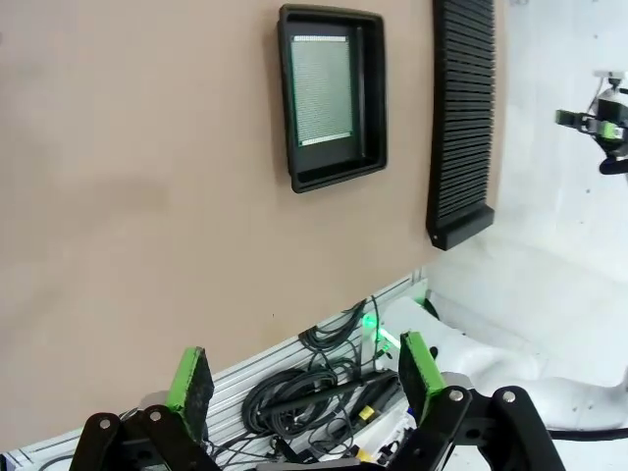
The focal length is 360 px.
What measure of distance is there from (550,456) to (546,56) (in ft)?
5.450

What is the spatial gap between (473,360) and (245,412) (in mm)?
490

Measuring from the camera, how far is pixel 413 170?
506mm

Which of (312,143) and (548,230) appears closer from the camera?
(312,143)

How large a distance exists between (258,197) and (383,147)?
0.162m

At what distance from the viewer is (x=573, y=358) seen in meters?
1.364

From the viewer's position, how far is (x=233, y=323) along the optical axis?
1.300 ft

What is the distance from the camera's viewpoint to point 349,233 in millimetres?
465

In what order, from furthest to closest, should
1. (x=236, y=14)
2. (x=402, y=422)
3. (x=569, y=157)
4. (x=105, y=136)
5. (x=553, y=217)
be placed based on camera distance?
(x=553, y=217) > (x=569, y=157) > (x=402, y=422) > (x=236, y=14) > (x=105, y=136)

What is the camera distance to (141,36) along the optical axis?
0.773ft

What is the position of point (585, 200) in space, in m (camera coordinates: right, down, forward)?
(1.169, -0.170, 1.205)

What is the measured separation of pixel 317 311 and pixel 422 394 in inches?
14.79

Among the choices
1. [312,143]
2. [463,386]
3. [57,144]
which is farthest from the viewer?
[312,143]

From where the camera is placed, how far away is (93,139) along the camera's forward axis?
24.3 cm

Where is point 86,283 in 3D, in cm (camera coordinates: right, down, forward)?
(-20.5, 3.9, 27.6)

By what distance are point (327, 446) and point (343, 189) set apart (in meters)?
0.725

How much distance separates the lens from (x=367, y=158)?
1.386 feet

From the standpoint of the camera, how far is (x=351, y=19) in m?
0.325

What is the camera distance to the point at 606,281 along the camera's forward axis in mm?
1178

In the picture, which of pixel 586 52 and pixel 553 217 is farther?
pixel 553 217

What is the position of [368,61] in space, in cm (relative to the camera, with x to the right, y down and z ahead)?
(6.4, -20.5, 37.0)

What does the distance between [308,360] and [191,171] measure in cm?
54.6

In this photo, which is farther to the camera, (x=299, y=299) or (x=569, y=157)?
(x=569, y=157)
